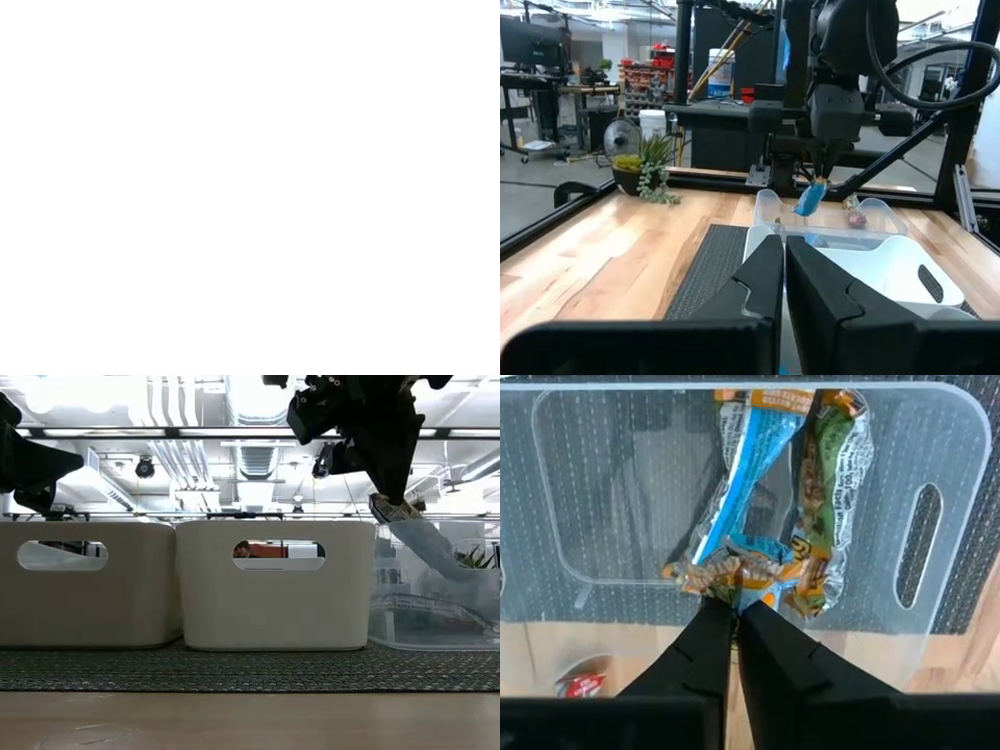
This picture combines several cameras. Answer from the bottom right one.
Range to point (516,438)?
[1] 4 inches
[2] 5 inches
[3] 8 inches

[3]

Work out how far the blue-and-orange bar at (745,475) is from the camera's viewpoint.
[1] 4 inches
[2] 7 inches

[2]

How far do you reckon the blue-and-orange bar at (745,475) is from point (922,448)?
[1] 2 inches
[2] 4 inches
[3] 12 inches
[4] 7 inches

[2]

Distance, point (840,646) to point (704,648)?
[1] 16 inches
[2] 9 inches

[2]

